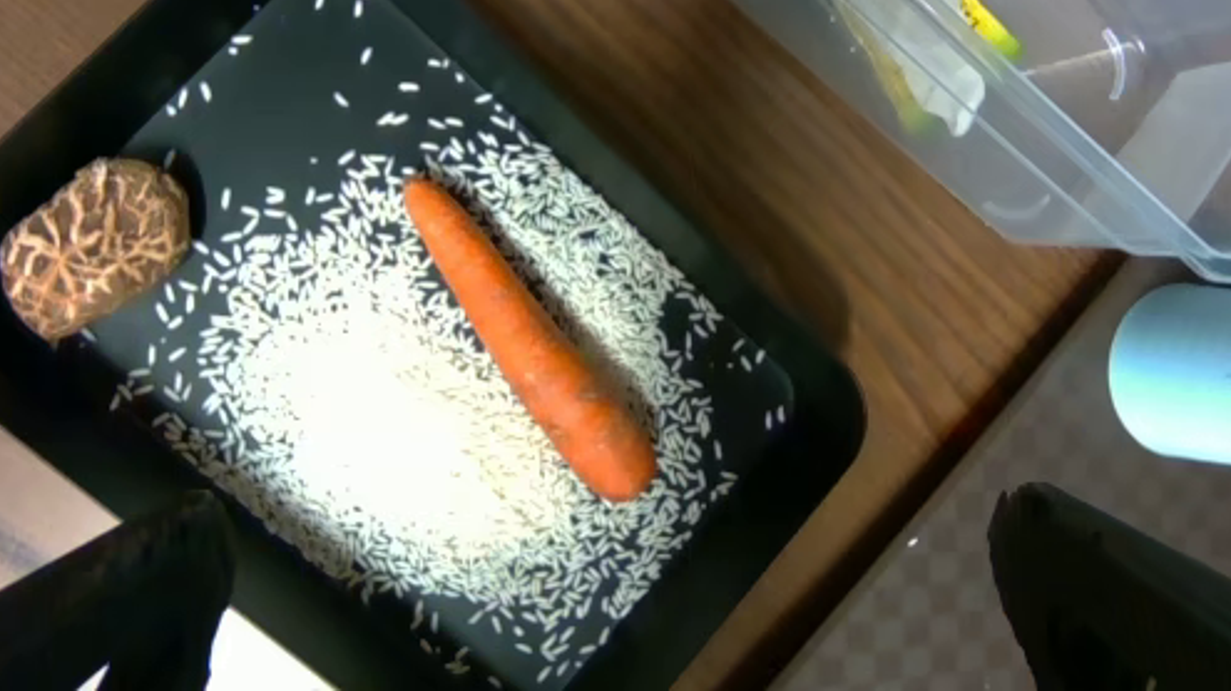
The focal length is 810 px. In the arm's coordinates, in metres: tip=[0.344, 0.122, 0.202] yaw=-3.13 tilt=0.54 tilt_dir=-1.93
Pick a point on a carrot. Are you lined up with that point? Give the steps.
Carrot: at (578, 413)
Going straight down, the gripper lands at: (492, 362)
Gap right in the picture ≈ 0.028 m
Gap up in the picture ≈ -0.017 m
Picture right, in the arm's axes = (cos(yaw), sin(yaw)) = (cos(-3.13), sin(-3.13)) = (-1.000, -0.012)
Picture up, in the arm's axes = (-sin(yaw), cos(yaw)) = (0.012, -1.000)
Move = gap right × picture right + gap up × picture up = 0.028 × (-1.000, -0.012) + (-0.017) × (0.012, -1.000) = (-0.028, 0.017) m
Target = tip + move = (0.344, 0.122) + (-0.028, 0.017) = (0.316, 0.139) m
Distance to move = √((-0.028)² + 0.017²) = 0.033 m
Lined up (within 0.02 m)? 0.033 ≥ 0.02, so no
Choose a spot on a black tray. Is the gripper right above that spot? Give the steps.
Black tray: at (38, 384)
Going straight down, the gripper lands at: (492, 362)
Gap right in the picture ≈ -0.149 m
Gap up in the picture ≈ -0.008 m
Picture right, in the arm's axes = (cos(yaw), sin(yaw)) = (cos(-3.13), sin(-3.13)) = (-1.000, -0.012)
Picture up, in the arm's axes = (-sin(yaw), cos(yaw)) = (0.012, -1.000)
Move = gap right × picture right + gap up × picture up = -0.149 × (-1.000, -0.012) + (-0.008) × (0.012, -1.000) = (0.149, 0.010) m
Target = tip + move = (0.344, 0.122) + (0.149, 0.010) = (0.493, 0.132) m
Distance to move = √(0.149² + 0.010²) = 0.149 m
Lined up (within 0.02 m)? 0.149 ≥ 0.02, so no
